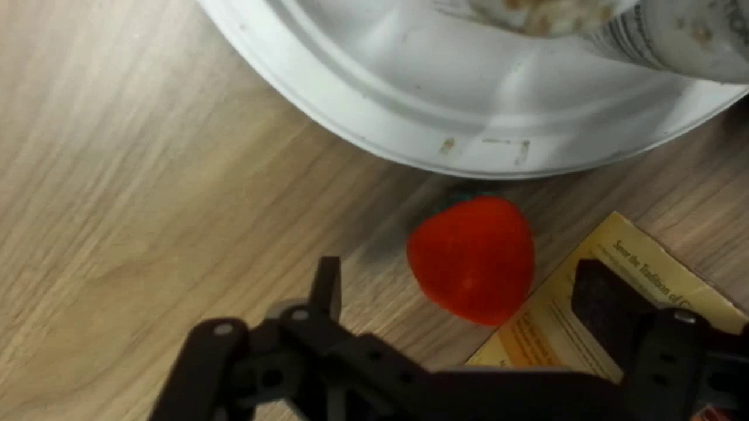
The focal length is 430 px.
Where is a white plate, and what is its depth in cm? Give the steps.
Location: (374, 111)
Edge pixels: (222, 34), (662, 143)
Apparent size = sqrt((662 - 222)**2 + (143 - 34)**2) = 453 px
Real size ~ 14.6 cm
Depth = focal length * real size / apparent size = 430 * 14.6 / 453 = 13.9 cm
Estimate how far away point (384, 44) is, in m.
0.144
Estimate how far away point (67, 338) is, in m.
0.198
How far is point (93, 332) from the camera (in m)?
0.197
